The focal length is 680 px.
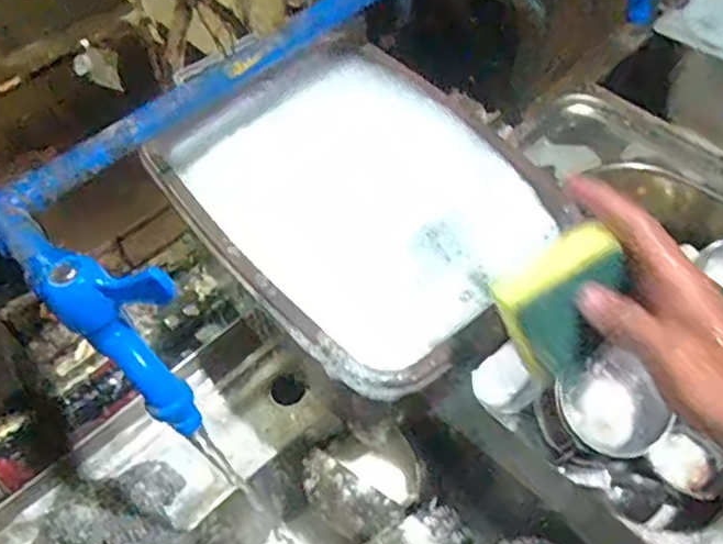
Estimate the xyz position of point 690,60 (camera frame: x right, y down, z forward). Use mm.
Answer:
(384, -246, 793)

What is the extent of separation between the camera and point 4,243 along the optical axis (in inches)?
14.91

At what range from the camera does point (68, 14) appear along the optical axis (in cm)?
57.2

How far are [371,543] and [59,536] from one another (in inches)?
10.46

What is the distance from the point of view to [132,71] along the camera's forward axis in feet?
2.040

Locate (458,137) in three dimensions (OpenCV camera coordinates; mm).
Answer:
(83, -114, 579)

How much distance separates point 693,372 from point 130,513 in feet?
1.467

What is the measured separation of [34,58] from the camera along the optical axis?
0.567 meters

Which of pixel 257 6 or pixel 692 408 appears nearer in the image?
pixel 692 408

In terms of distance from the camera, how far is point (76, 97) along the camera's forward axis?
59.8 centimetres

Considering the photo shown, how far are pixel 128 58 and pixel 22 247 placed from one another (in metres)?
0.300

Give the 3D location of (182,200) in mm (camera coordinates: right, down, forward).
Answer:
(-139, -55, 525)

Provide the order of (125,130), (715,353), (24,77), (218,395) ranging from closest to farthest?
(715,353), (125,130), (24,77), (218,395)

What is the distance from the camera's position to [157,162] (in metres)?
0.544

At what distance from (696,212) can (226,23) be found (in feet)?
1.922

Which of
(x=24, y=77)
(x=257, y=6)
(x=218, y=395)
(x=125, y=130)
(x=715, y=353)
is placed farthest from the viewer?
(x=257, y=6)

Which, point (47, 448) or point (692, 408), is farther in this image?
point (47, 448)

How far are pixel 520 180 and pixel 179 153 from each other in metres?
0.295

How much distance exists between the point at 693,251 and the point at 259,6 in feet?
1.913

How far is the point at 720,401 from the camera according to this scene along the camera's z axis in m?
0.346

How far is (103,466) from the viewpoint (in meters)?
0.609

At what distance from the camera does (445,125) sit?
1.908 feet

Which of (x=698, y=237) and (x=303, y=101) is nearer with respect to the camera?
(x=303, y=101)
